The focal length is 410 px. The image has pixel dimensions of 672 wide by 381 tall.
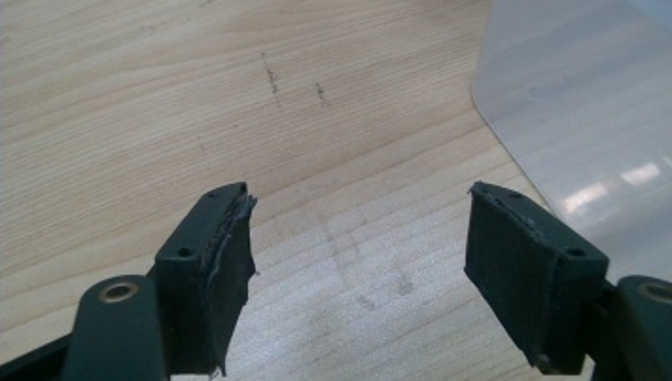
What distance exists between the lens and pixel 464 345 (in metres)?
0.149

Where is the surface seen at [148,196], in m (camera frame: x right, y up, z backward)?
(-0.088, -0.003, -0.187)

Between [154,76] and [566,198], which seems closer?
[566,198]

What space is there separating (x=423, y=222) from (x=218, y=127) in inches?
4.23

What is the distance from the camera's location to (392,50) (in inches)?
8.24

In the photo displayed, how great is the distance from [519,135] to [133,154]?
0.579 feet

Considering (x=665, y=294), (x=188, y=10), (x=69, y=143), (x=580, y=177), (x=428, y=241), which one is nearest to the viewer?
(x=665, y=294)

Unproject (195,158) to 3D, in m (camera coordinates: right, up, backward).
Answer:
(-0.067, 0.015, -0.193)

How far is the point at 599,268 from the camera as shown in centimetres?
7.0

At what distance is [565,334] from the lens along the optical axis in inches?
2.93

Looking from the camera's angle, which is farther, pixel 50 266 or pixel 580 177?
pixel 50 266

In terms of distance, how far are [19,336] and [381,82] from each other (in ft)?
0.641

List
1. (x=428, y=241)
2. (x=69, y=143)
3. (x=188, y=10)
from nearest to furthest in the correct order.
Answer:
(x=428, y=241), (x=69, y=143), (x=188, y=10)

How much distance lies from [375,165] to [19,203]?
0.173 meters

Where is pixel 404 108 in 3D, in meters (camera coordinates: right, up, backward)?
(0.032, 0.038, -0.193)

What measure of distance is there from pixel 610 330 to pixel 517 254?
0.066 feet

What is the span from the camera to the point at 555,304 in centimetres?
7.3

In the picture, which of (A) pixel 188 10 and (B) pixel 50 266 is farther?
(A) pixel 188 10

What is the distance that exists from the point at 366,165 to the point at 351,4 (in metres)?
0.101

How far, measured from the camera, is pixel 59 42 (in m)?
0.237

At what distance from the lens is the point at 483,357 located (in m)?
0.146

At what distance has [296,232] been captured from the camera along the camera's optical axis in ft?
0.567

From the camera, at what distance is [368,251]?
0.166 meters
